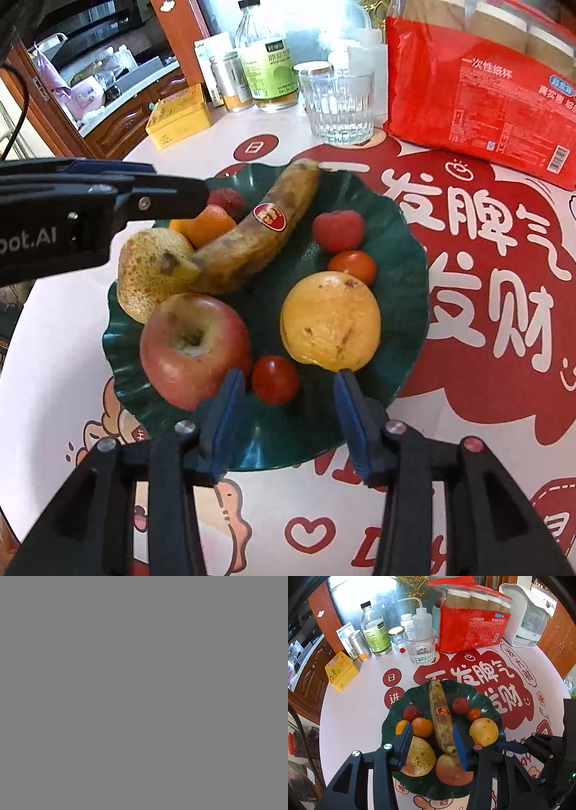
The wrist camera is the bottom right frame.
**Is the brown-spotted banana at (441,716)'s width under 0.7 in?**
No.

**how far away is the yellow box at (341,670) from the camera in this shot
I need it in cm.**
25.5

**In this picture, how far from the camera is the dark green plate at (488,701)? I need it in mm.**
215

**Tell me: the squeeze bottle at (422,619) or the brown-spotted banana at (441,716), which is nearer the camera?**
brown-spotted banana

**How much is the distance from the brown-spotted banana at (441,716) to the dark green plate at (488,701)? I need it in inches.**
4.4

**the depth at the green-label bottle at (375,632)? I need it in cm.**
24.9

